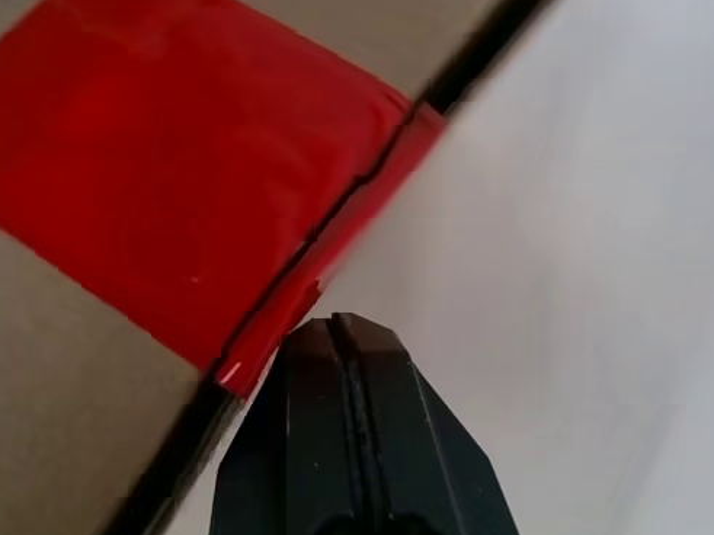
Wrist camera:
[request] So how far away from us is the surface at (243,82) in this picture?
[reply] From where the picture was taken, the surface at (243,82) is about 8.7 centimetres away.
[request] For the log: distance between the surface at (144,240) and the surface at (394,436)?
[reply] The segment joining the surface at (144,240) and the surface at (394,436) has a length of 4.1 centimetres.
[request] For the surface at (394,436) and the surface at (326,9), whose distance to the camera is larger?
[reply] Of the surface at (394,436) and the surface at (326,9), the camera is farther from the surface at (326,9).
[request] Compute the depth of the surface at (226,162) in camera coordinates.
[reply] The camera's distance to the surface at (226,162) comes out to 8.1 centimetres.
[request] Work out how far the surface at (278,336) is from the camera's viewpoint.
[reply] The camera is separated from the surface at (278,336) by 7.5 centimetres.
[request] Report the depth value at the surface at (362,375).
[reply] The distance from the camera to the surface at (362,375) is 7.1 centimetres.
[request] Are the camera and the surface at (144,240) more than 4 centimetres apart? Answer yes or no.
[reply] Yes.
